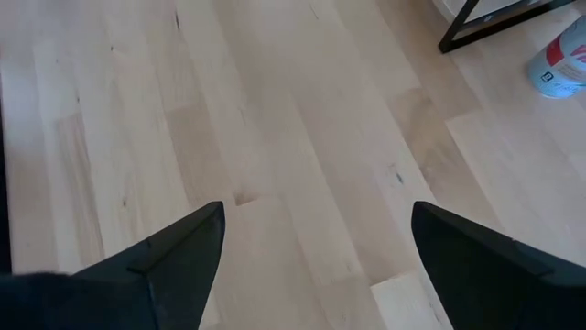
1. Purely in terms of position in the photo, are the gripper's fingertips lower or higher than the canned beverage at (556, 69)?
lower
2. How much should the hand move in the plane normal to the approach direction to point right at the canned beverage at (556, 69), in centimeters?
right by 24.8 centimeters, then up by 4.1 centimeters
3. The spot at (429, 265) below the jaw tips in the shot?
yes
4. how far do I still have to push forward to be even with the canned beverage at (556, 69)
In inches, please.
8.3 inches
